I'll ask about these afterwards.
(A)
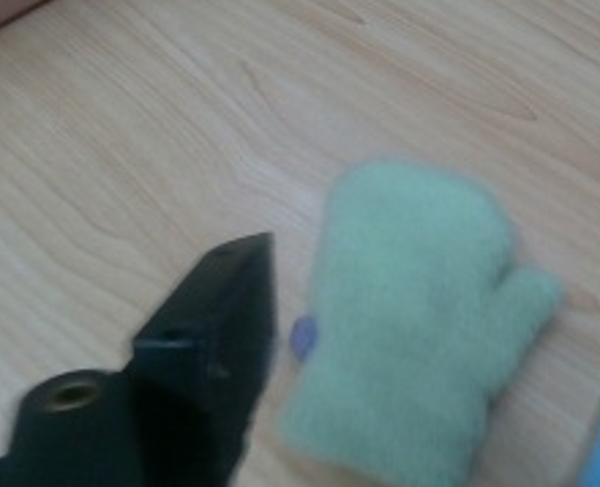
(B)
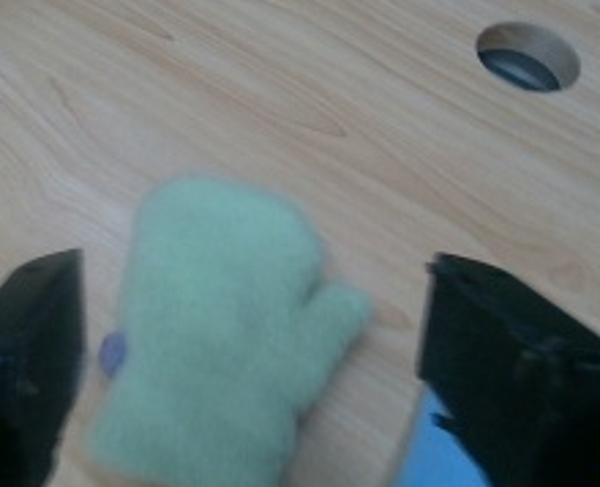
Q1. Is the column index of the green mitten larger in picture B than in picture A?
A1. No.

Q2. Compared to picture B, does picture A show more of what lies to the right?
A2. No.

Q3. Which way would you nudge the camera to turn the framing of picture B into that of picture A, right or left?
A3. Left.

